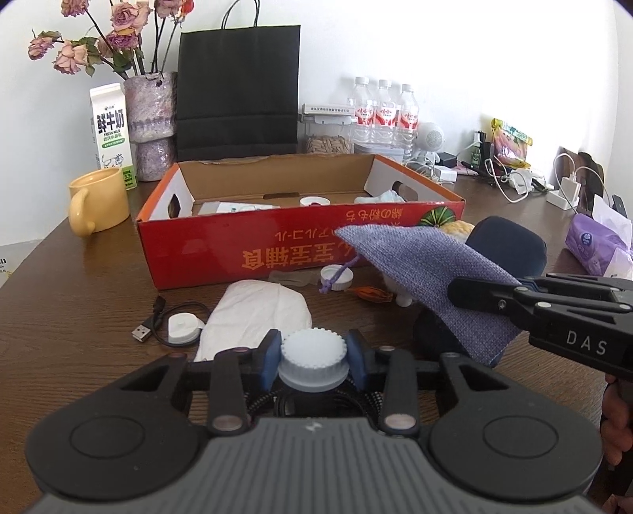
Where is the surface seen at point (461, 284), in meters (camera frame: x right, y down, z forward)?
(0.087, 0.012, 0.160)

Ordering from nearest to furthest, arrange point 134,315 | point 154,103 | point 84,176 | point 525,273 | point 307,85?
point 525,273 → point 134,315 → point 84,176 → point 154,103 → point 307,85

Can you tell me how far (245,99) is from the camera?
1.705ft

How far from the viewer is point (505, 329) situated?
0.483 ft

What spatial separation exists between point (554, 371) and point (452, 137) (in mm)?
762

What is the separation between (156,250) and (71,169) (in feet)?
2.249

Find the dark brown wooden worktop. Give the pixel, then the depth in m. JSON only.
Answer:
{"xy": [79, 301], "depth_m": 0.226}

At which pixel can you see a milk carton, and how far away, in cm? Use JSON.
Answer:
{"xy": [111, 127], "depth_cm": 43.3}

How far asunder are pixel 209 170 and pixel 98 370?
330 millimetres

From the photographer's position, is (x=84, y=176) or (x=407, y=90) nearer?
(x=84, y=176)

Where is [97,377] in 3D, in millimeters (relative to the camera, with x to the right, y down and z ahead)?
(-159, 82, 161)

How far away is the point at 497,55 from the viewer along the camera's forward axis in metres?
0.609

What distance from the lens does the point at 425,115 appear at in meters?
0.700

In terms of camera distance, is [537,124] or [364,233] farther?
[537,124]

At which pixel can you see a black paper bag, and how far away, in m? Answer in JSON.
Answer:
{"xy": [237, 87], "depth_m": 0.505}

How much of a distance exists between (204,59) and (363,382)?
0.629m

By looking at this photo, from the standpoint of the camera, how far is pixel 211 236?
0.233 meters

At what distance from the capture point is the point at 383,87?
2.053 feet

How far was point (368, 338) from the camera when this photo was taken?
0.711 ft

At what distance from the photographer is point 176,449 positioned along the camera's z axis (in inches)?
1.82
